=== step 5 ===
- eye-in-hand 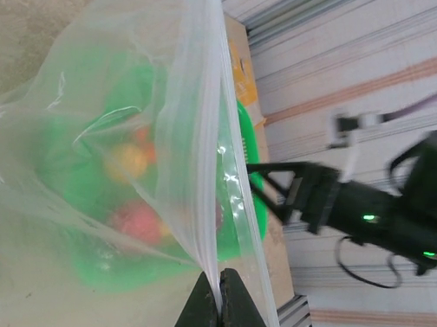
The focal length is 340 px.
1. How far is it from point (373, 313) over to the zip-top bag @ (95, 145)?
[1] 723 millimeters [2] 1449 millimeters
[1] 723 millimeters
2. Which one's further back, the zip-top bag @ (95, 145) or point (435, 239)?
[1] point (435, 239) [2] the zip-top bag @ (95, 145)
[2] the zip-top bag @ (95, 145)
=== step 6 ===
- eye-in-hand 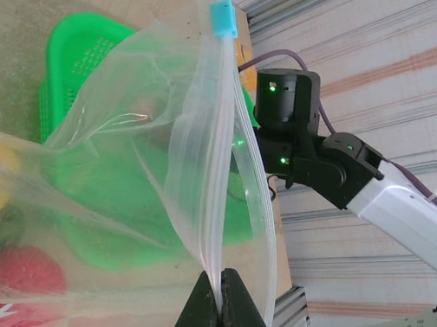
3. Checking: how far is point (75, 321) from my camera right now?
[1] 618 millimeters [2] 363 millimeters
[2] 363 millimeters
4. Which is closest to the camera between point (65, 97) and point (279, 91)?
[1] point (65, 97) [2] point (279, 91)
[1] point (65, 97)
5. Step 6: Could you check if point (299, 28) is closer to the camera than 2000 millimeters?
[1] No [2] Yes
[2] Yes
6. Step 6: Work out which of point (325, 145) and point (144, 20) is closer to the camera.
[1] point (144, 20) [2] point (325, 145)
[2] point (325, 145)
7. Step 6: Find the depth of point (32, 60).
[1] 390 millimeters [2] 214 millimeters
[1] 390 millimeters
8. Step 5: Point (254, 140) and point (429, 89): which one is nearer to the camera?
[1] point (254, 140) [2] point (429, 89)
[1] point (254, 140)
